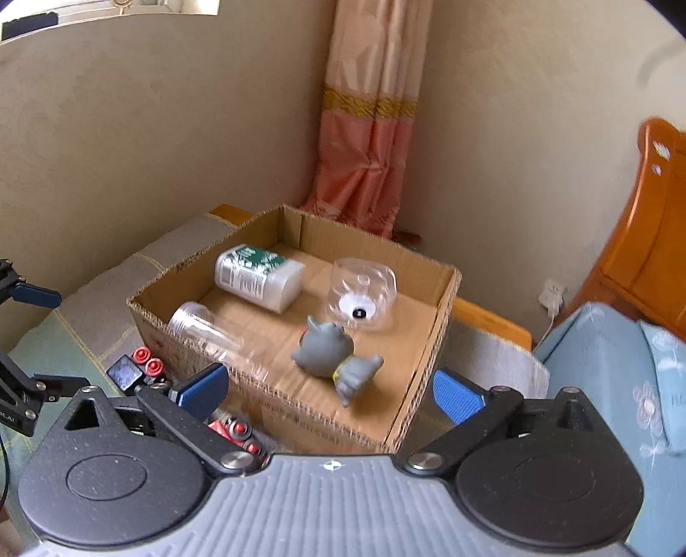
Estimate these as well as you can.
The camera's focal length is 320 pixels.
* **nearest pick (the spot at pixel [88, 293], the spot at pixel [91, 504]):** spot at pixel [91, 504]
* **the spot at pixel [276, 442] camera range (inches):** 9.5
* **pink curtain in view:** yes
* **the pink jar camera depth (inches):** not found
